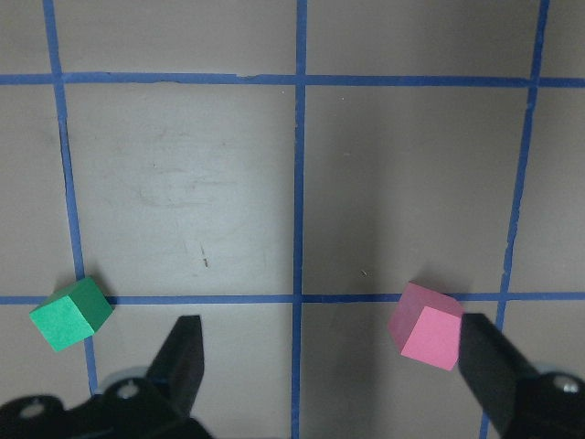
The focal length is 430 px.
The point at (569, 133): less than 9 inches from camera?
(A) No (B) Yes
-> A
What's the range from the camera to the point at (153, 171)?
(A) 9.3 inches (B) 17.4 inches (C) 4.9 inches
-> B
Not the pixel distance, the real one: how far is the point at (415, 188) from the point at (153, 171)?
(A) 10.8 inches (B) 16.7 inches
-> A
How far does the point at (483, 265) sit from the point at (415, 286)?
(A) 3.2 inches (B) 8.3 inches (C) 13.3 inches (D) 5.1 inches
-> A
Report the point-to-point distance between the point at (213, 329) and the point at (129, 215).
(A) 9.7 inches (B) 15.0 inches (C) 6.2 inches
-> C
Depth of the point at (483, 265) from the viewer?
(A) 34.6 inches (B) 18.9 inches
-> B
